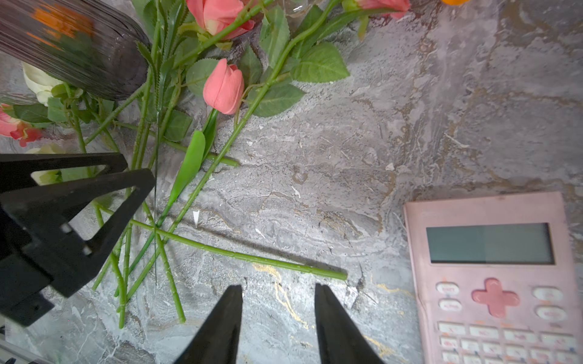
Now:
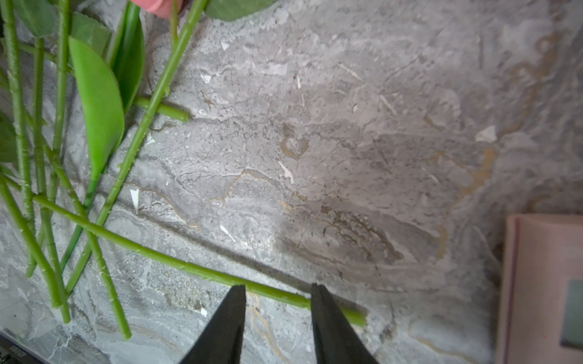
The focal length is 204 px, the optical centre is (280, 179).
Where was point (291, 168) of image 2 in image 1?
[298, 189]
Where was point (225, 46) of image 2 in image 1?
[261, 127]
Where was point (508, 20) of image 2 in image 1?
[388, 119]
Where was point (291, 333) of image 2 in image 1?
[302, 298]
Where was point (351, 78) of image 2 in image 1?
[326, 142]
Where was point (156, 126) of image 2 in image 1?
[216, 170]
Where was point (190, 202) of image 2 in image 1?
[235, 215]
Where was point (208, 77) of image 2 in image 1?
[251, 143]
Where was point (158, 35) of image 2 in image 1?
[222, 121]
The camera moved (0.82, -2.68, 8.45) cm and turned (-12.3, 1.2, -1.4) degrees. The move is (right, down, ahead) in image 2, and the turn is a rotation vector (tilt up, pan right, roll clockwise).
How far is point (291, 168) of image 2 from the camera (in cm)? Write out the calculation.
Same point in image 1: (298, 189)
Lens distortion: small
Corrected for the turn = (298, 189) rotated by (12.3, -1.2, 1.4) degrees = (294, 145)
Disparity in y = 145 − 168 = -23 px
Pixels from centre = 145 − 179 = -34 px
Depth = (focal length × move down − pixels from centre × move ahead) ÷ disparity = (204 × (-2.68) − (-34) × 8.45) ÷ (-23) = (-546.72 − (-287.3)) ÷ (-23) = -259.42 ÷ (-23) = 11.3 cm
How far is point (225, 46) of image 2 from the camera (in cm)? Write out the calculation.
Same point in image 1: (261, 127)
Lens distortion: small, but non-square pixels can throw off triangulation
Depth by eye ≈ 11.1 cm
